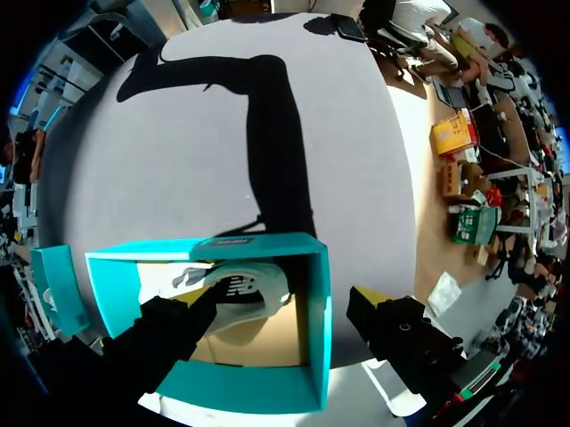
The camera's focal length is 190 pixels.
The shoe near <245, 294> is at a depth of 268 millimeters.
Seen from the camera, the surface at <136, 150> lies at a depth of 309 millimeters.
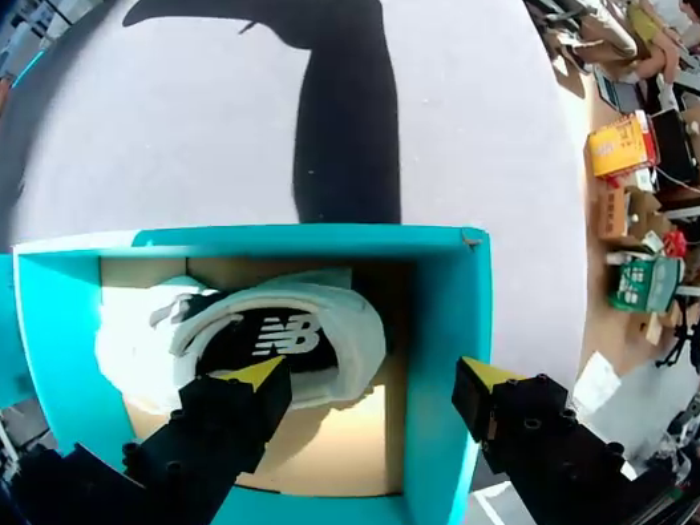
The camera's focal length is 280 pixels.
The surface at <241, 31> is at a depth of 244 millimeters.
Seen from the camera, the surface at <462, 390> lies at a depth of 91 millimeters.
